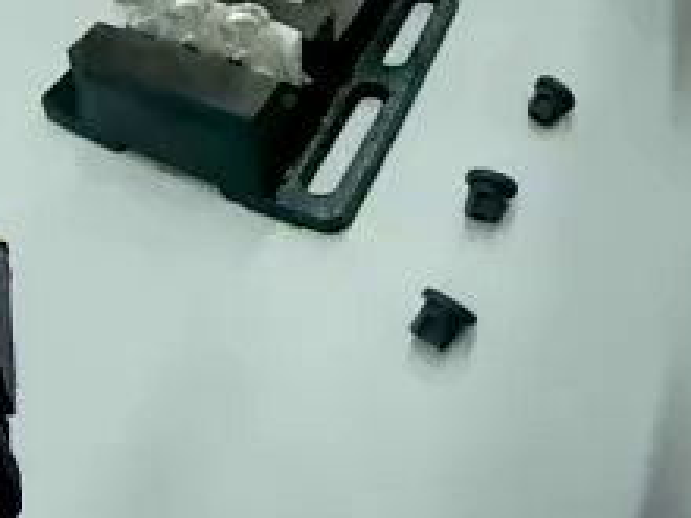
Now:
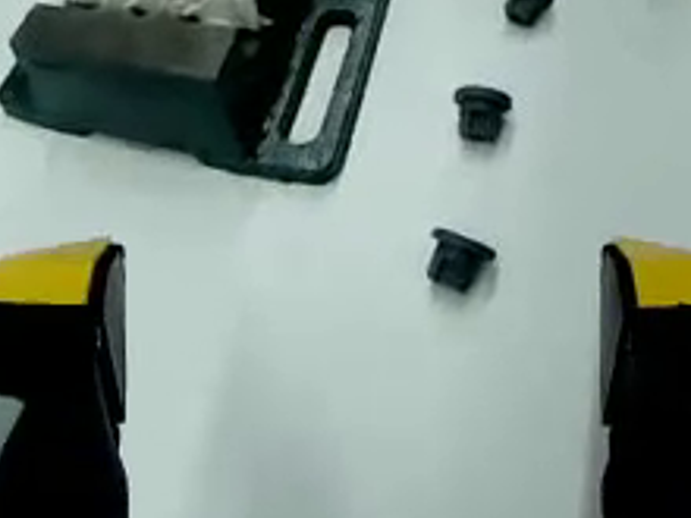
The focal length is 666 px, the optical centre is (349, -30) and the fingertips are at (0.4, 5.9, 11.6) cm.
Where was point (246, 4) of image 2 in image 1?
[292, 60]
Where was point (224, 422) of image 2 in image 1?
[199, 428]
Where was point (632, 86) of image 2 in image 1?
[634, 191]
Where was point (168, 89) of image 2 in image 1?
[206, 122]
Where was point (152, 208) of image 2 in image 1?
[166, 227]
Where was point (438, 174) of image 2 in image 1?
[438, 241]
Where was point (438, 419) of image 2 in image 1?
[397, 458]
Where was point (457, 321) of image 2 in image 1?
[433, 374]
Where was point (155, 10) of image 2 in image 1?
[207, 50]
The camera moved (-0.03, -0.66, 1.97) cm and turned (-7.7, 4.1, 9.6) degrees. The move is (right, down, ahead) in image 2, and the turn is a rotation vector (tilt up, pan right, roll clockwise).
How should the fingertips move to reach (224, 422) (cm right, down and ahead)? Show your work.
In image 1: (199, 428)
Lens distortion: too large to triangulate
Depth by eye ≈ 14.7 cm
Right of the camera ≈ -3.4 cm
Down from the camera ≈ 12.2 cm
Offset = (right, down, depth) - fingertips = (-3.4, 12.2, 14.7) - (0.4, 5.9, 11.6) = (-3.8, 6.3, 3.1) cm
Is that point where the fingertips would close? no
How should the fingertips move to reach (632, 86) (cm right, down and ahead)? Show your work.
In image 1: (634, 191)
Lens distortion: too large to triangulate
Depth by eye ≈ 22.3 cm
Right of the camera ≈ 10.3 cm
Down from the camera ≈ 4.2 cm
Offset = (right, down, depth) - fingertips = (10.3, 4.2, 22.3) - (0.4, 5.9, 11.6) = (9.9, -1.7, 10.7) cm
Is that point where the fingertips would close? no
